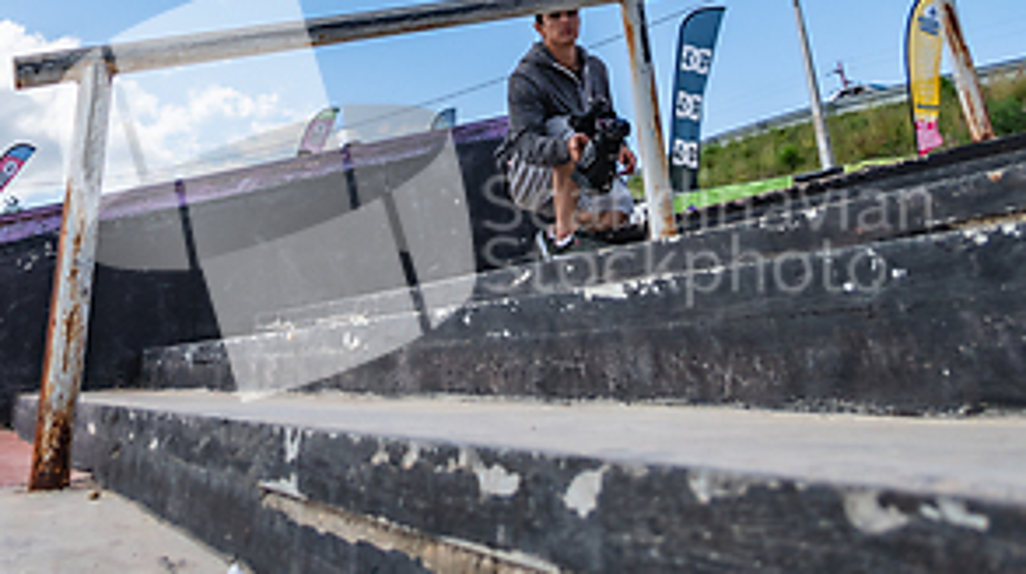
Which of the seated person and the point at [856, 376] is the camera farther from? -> The seated person.
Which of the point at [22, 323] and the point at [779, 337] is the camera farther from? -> The point at [22, 323].
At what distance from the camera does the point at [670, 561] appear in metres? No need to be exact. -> 1.1 m.
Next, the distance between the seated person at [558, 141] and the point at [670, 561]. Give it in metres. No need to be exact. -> 2.2 m.
